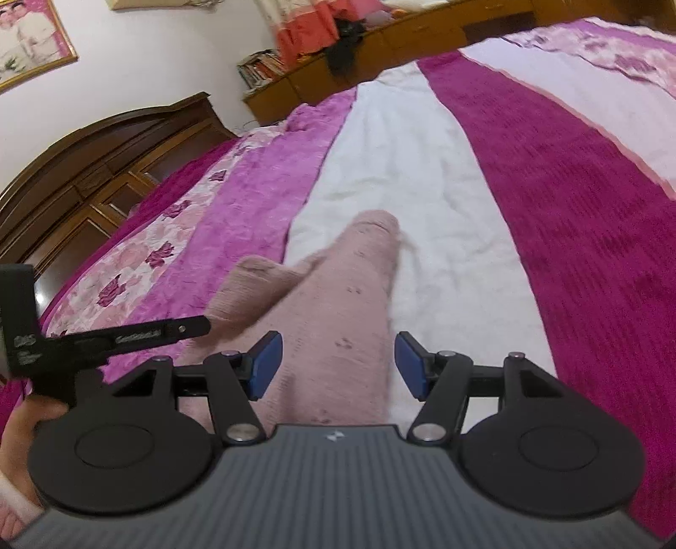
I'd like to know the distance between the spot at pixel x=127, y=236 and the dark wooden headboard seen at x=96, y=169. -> 56.3 cm
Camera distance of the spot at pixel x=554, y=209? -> 26.2 cm
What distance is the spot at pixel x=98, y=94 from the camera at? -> 108.3 cm
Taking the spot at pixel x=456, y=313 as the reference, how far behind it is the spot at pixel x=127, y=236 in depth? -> 55.6 cm
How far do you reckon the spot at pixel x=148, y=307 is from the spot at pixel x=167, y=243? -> 24.9 cm
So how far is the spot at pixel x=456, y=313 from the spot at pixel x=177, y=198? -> 105.6 cm
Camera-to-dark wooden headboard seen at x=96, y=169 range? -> 101.7 cm
